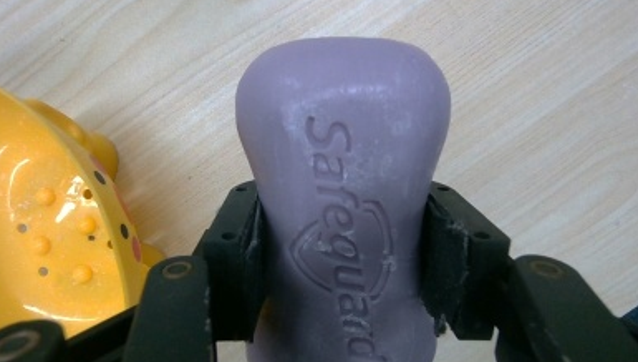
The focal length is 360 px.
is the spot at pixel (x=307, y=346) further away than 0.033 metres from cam Yes.
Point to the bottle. The camera can't see the bottle from here.
